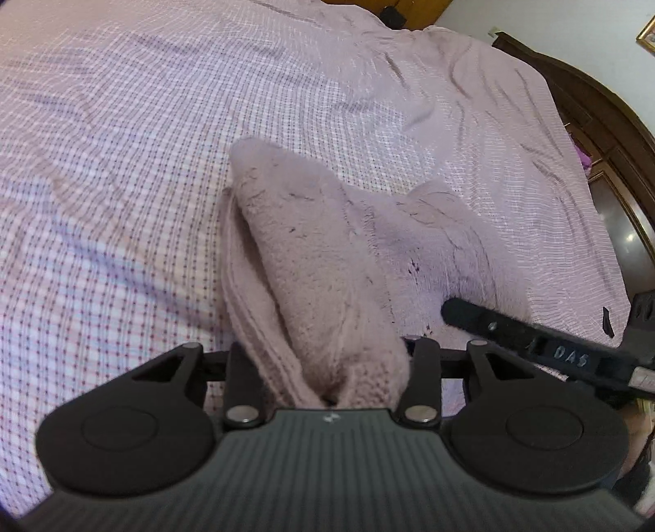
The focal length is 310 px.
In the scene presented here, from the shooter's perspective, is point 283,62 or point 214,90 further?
point 283,62

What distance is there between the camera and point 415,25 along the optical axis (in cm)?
213.6

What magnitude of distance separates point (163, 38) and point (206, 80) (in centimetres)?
13.8

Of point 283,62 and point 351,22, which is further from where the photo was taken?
point 351,22

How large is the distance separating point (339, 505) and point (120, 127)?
254 millimetres

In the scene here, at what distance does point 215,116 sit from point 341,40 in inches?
22.84

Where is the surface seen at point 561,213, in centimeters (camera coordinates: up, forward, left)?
(12.2, 56.9, -55.6)

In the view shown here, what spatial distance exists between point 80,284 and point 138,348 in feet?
0.168

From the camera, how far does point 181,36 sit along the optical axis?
11.20 inches

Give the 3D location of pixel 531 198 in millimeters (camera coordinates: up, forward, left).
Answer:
(142, 537, -431)

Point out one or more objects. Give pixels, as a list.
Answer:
- pink knit garment (319,262)
- checked bedspread (102,172)

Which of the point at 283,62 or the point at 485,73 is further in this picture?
the point at 485,73

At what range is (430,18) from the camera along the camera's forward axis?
206.9 cm

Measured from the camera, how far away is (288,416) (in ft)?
0.204

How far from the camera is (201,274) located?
147 mm

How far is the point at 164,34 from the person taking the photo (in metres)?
0.269

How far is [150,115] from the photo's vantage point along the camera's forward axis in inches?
7.54

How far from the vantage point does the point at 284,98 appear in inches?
11.55
